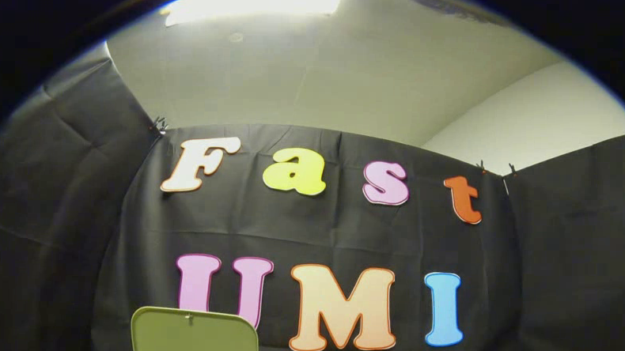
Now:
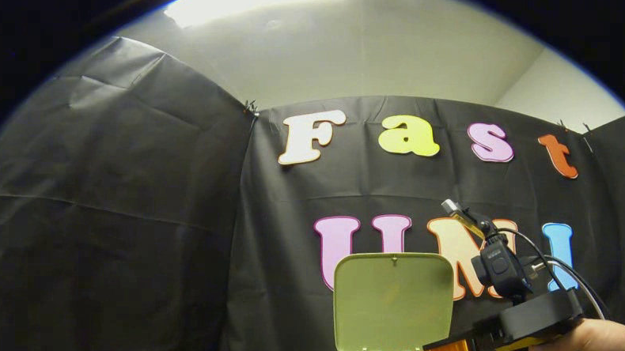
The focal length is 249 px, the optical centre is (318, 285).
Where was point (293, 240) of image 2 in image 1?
[156, 274]
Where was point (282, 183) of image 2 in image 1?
[158, 212]
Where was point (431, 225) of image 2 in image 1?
[296, 271]
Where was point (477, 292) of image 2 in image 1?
[340, 343]
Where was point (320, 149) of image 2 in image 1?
[202, 178]
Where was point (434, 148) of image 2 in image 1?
[320, 186]
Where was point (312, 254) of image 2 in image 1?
[171, 290]
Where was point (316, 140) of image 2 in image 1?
[202, 168]
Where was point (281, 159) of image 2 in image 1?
[163, 185]
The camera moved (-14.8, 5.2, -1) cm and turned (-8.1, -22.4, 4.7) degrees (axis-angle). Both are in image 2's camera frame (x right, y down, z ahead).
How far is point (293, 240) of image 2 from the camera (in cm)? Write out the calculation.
In image 1: (156, 274)
Lens distortion: too large to triangulate
Depth: about 80.7 cm
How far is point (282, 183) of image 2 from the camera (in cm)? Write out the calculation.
In image 1: (158, 212)
Lens distortion: too large to triangulate
Depth: about 81.0 cm
